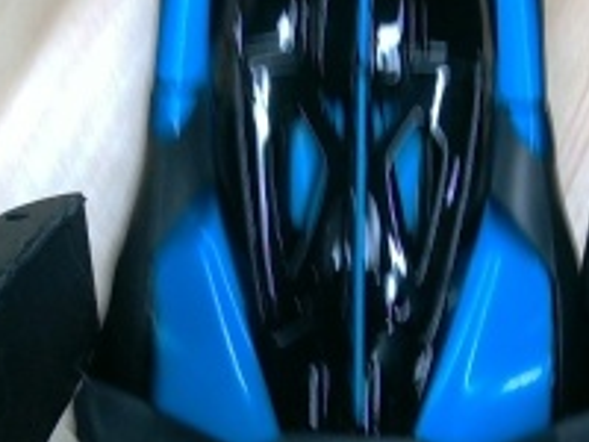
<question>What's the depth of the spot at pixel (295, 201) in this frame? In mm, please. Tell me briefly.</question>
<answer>Roughly 94 mm.</answer>
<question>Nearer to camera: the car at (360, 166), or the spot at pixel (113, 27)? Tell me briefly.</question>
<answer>I'd say the car at (360, 166).</answer>
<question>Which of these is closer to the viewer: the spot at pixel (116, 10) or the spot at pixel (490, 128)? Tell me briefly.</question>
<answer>It's the spot at pixel (490, 128).</answer>
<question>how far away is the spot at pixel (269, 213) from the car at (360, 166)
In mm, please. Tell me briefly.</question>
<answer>roughly 15 mm</answer>
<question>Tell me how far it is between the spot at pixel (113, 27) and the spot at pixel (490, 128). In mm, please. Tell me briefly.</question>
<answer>Somewhere around 78 mm.</answer>
